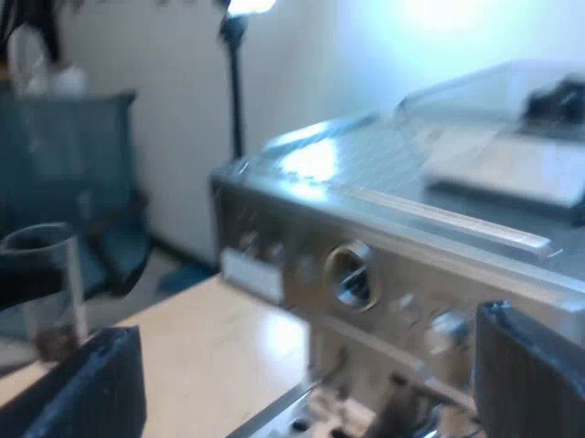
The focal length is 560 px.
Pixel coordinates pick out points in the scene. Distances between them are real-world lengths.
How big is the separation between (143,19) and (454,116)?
1842mm

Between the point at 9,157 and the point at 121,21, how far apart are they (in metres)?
0.67

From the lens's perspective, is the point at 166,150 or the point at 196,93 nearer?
the point at 196,93

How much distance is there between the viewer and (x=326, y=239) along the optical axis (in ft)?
1.21

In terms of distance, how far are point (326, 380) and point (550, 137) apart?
1.222 feet

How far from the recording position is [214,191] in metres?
0.45

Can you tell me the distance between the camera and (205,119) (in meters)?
1.90

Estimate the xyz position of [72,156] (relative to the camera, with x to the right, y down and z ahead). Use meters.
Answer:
(-0.691, -0.221, 1.705)

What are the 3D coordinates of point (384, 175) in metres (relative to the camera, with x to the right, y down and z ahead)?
(0.061, -0.039, 0.410)

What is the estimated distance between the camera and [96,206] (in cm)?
174.1

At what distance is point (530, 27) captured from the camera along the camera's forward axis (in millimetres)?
1103

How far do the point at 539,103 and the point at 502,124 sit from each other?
0.04 meters

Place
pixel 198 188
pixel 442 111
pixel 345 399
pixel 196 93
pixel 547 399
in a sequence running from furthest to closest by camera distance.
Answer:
pixel 198 188
pixel 196 93
pixel 345 399
pixel 442 111
pixel 547 399

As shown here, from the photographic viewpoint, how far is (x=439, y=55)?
124.3 cm

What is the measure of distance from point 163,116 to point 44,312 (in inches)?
68.08

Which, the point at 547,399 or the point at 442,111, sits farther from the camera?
the point at 442,111

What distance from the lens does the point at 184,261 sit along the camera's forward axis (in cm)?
241.2

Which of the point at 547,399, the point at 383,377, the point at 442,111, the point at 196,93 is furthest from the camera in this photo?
the point at 196,93

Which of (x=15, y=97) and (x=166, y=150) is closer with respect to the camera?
(x=15, y=97)

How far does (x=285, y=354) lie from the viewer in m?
0.75

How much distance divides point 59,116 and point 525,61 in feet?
4.22

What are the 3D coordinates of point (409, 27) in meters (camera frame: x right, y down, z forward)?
(0.246, -0.456, 1.269)

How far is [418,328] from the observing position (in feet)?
1.08
